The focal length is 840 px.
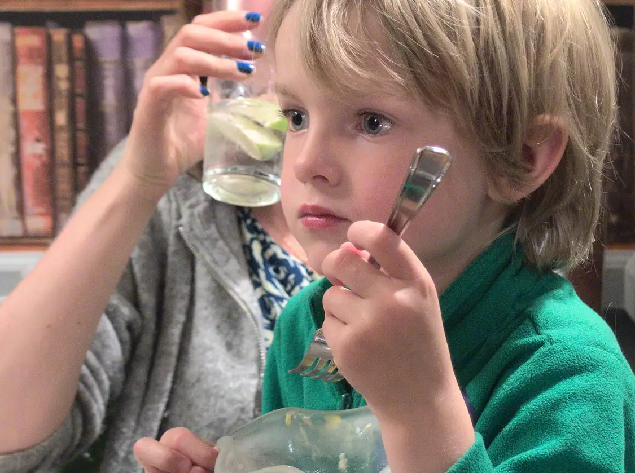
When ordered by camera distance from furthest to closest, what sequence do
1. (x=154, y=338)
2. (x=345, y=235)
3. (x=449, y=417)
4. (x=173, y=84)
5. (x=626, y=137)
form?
(x=626, y=137)
(x=154, y=338)
(x=173, y=84)
(x=345, y=235)
(x=449, y=417)

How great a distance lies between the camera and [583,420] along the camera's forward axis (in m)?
0.61

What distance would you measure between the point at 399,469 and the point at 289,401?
378mm

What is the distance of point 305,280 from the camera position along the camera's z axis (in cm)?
125

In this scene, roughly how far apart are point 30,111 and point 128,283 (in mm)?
590

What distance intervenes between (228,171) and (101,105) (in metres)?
0.66

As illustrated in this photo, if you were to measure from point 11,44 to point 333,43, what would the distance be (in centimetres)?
118

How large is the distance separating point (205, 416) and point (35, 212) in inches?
28.0

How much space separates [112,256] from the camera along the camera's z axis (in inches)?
43.9

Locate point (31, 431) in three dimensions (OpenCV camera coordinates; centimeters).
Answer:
(-36, 25, 109)

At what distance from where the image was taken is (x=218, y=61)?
1.05 metres

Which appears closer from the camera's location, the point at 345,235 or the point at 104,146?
the point at 345,235

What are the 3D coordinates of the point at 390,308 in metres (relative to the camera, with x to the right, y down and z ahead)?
(0.05, 0.05, 0.53)

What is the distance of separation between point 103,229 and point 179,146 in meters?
0.15

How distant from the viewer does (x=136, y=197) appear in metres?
1.12

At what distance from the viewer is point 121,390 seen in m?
1.25

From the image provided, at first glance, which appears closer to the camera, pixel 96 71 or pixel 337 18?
pixel 337 18

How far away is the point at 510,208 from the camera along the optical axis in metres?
0.79

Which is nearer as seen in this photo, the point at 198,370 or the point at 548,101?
the point at 548,101

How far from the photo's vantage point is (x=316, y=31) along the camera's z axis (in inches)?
27.0

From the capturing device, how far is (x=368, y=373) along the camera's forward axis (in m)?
0.55

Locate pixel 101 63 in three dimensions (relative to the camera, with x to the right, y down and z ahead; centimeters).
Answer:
(-42, -33, 163)

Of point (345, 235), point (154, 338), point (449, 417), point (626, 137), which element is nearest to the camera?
point (449, 417)
